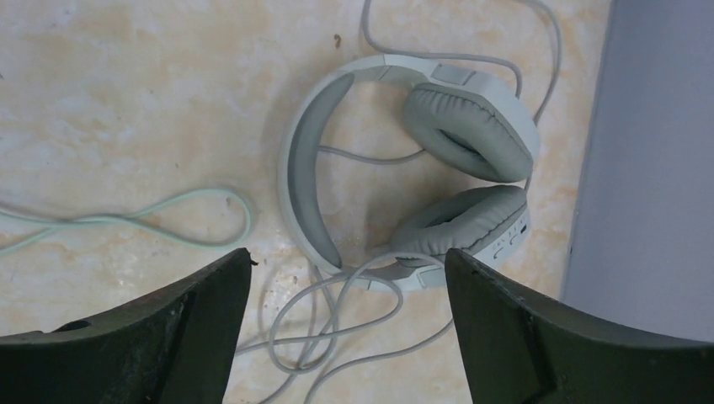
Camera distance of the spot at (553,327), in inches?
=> 2.8 inches
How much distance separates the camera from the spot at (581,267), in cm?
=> 43.3 centimetres
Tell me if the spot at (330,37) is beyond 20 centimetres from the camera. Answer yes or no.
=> yes
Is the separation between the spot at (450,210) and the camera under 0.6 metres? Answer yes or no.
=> yes
